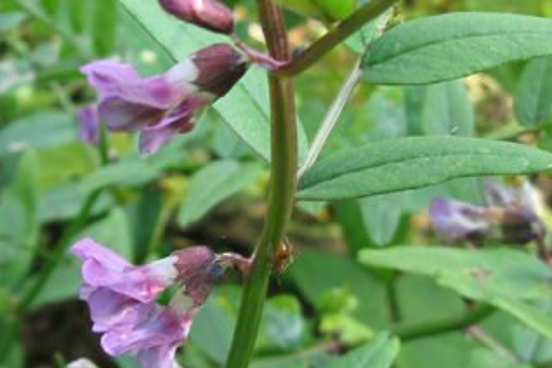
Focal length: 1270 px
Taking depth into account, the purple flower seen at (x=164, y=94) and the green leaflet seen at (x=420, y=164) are 2.4 centimetres apart.
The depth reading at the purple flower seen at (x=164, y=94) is 10.5 centimetres.
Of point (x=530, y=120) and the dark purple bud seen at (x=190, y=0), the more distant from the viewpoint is point (x=530, y=120).
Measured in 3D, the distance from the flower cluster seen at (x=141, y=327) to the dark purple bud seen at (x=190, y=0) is 3.5 centimetres.
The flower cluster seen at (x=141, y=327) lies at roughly 12.1 centimetres from the camera.
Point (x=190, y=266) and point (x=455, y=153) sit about 2.7 centimetres from each other.
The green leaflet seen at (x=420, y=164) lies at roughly 11.2 centimetres from the camera.
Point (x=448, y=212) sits 17.0 centimetres from the camera.
